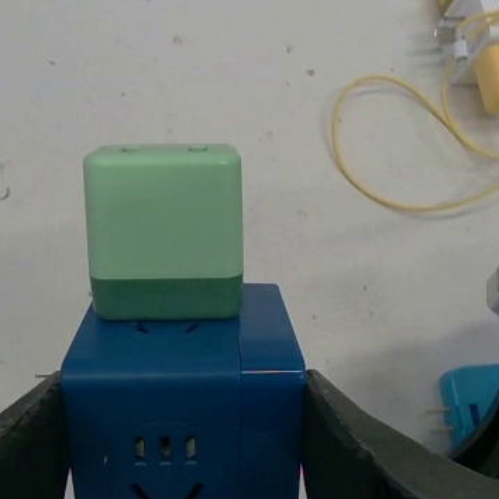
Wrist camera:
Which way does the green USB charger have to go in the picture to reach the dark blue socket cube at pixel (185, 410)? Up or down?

down

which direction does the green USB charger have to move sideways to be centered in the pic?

right

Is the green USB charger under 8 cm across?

yes

